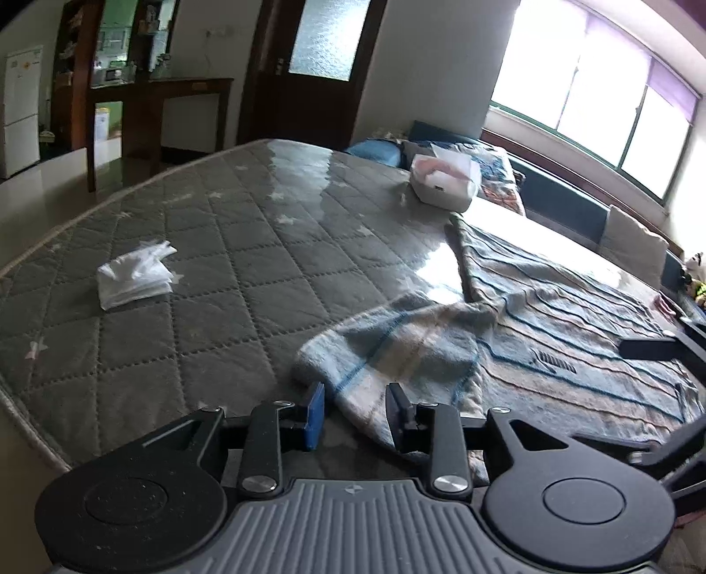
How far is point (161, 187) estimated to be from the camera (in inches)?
13.73

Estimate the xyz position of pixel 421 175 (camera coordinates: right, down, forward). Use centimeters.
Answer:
(10.4, -21.3, 48.6)

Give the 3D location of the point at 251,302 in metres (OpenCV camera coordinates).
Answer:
(-0.074, -0.006, 0.225)

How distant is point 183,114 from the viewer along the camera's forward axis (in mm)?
1963

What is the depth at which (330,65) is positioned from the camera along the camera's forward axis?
1889 millimetres

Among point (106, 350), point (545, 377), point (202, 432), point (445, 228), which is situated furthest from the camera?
point (445, 228)

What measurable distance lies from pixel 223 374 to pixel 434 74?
6.804 feet

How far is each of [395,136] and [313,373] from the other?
185.4cm

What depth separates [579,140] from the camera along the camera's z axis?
79.24 inches

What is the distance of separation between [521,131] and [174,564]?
2753 mm

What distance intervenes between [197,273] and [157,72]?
2.61 m

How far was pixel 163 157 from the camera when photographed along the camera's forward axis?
220.4cm

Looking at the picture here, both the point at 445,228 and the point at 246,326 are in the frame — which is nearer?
the point at 246,326

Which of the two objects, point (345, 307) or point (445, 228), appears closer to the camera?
point (345, 307)

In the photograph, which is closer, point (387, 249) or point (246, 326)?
point (246, 326)

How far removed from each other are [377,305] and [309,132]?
2197mm

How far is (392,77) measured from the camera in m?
1.63

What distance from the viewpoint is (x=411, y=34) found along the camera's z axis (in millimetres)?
1430

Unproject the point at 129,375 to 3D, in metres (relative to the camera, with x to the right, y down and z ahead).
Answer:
(-0.129, 0.037, 0.153)

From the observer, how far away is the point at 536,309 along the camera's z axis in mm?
314

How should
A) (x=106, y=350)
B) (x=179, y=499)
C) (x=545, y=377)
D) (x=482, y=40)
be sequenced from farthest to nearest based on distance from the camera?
(x=482, y=40) → (x=545, y=377) → (x=106, y=350) → (x=179, y=499)

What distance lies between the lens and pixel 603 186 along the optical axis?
200.3 cm

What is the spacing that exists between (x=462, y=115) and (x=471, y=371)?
6.543 feet
